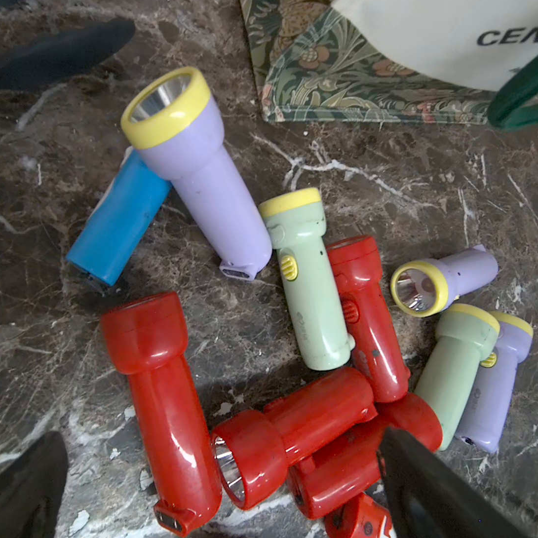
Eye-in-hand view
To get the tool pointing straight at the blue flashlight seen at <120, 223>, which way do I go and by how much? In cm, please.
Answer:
5.5 left and 2.4 up
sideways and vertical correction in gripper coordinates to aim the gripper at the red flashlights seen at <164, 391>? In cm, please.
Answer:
3.2 left and 5.1 down
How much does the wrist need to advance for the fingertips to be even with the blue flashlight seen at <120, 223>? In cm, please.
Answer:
10.7
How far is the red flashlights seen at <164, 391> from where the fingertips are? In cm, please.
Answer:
9.1
